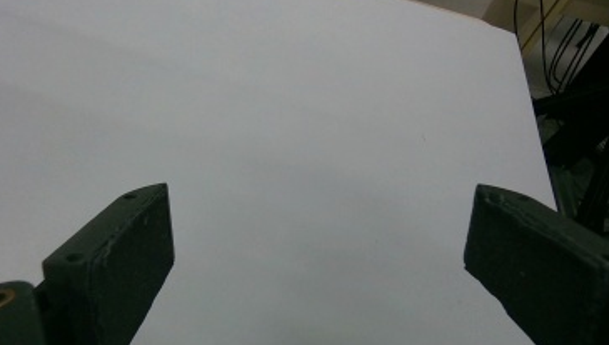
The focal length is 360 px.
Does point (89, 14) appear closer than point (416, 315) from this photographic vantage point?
No

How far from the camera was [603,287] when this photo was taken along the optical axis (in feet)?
0.207

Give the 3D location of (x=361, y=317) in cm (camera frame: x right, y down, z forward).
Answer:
(2.4, 6.1, 15.3)

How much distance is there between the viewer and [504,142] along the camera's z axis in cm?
25.1

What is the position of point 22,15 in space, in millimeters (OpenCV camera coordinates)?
(-199, -111, 246)

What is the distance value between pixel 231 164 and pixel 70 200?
0.254 feet

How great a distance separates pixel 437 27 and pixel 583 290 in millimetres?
328

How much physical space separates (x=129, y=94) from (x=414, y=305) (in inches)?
7.67

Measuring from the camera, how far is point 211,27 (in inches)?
10.96

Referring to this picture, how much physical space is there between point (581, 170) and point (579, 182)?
4.0 cm

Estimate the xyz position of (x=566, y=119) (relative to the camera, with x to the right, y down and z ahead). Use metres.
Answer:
(0.717, -0.146, 1.023)

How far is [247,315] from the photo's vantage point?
144mm

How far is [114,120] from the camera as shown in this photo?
0.652ft

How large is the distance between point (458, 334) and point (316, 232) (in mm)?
75

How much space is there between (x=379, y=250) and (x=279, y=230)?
0.049 m

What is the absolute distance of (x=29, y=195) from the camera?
159 mm

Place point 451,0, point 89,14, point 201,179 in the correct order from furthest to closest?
point 451,0, point 89,14, point 201,179

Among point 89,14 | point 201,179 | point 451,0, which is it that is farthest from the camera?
point 451,0

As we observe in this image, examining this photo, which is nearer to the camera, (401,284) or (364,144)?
(401,284)

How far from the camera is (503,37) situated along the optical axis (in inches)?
13.94

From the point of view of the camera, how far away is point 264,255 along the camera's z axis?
16.3cm

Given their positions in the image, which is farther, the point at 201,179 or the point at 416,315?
the point at 201,179

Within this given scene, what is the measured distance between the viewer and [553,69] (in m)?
1.408
